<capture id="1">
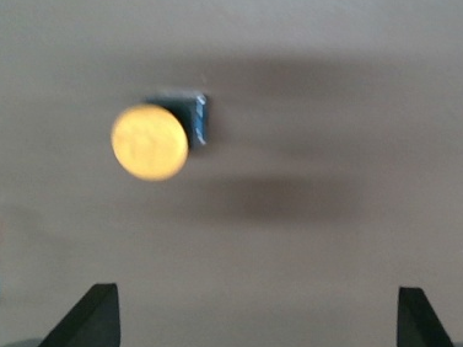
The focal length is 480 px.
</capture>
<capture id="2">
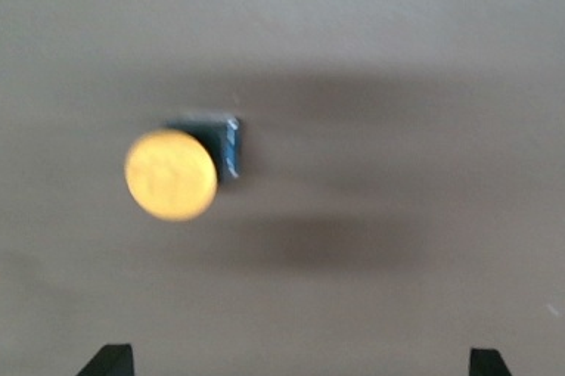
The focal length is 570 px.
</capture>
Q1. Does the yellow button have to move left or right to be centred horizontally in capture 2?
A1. Right

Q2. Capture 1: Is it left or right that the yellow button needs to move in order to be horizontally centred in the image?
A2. Right

